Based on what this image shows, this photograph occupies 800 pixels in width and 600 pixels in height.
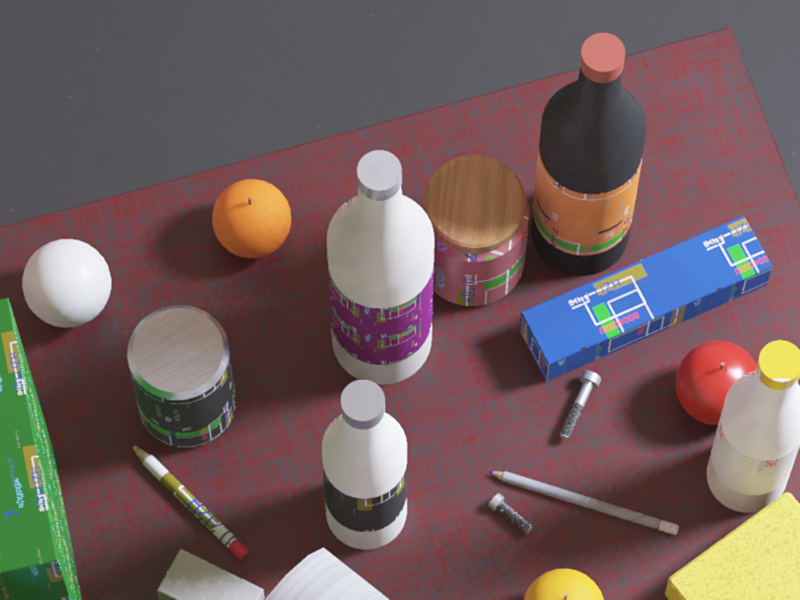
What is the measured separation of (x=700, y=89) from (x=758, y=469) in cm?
36.6

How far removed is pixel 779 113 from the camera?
136.89 inches

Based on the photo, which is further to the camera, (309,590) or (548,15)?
(548,15)

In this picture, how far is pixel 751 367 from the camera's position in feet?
7.668

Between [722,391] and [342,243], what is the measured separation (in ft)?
1.056

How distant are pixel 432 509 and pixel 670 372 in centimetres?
21.2

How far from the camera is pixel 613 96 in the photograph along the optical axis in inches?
86.32

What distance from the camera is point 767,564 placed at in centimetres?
228.7

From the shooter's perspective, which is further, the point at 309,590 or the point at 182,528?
the point at 182,528

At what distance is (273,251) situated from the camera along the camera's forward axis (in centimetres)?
240.8

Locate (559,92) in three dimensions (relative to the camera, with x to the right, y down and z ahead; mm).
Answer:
(115, -149, 2257)

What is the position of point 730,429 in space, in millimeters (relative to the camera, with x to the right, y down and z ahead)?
(234, 92, 2225)

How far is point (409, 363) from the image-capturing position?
7.751 ft

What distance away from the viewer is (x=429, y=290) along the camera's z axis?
227.8cm

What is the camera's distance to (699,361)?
2334 millimetres

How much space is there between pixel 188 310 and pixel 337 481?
17.9 centimetres

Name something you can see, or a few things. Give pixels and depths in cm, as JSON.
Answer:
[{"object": "bottle", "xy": [380, 276], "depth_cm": 220.5}, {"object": "can", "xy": [182, 376], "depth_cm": 226.9}]

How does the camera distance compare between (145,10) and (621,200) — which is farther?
(145,10)
